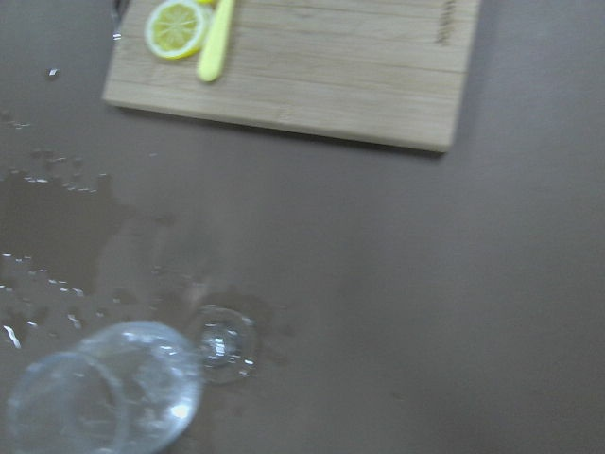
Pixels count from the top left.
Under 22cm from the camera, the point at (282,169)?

no

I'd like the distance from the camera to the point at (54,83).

44.1cm

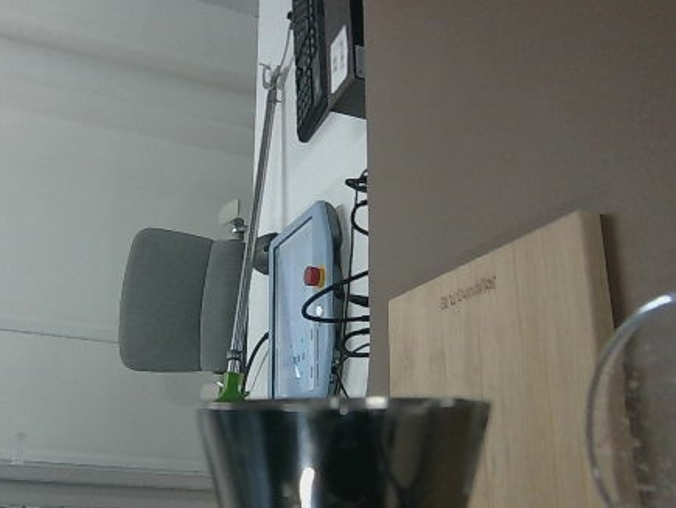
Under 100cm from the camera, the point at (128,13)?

no

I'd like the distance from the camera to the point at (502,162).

56.6cm

